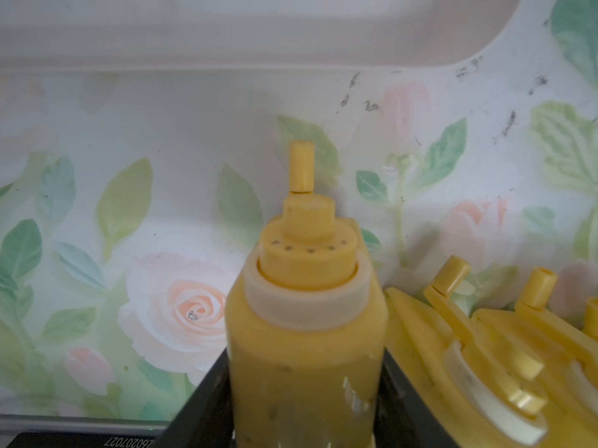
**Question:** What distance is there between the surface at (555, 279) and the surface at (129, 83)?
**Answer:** 24.1 cm or so.

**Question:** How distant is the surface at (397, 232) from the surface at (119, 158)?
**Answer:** About 16.2 cm.

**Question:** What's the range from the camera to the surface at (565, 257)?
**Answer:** It's 15.0 cm away.

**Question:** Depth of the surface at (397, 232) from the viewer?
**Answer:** I'd say 14.8 cm.

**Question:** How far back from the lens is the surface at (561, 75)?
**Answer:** Somewhere near 11.9 cm.

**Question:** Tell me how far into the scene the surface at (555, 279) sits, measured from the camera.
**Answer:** Depth: 13.0 cm.

